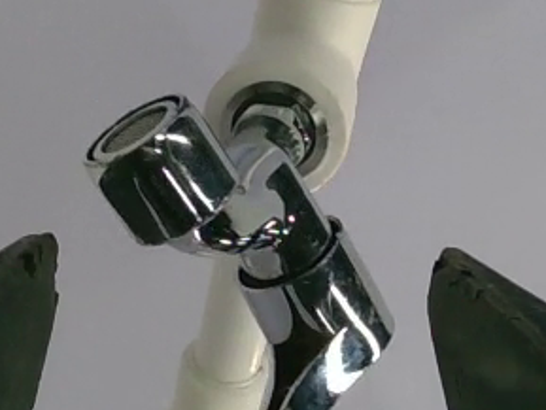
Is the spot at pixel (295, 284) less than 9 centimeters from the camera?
No
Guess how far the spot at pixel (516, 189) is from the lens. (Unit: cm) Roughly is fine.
66 centimeters
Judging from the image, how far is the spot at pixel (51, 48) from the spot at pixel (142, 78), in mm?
85 millimeters
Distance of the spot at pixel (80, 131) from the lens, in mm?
653 millimeters
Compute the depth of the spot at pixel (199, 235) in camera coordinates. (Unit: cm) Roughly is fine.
13 centimeters
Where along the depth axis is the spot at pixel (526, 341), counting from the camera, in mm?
96 millimeters
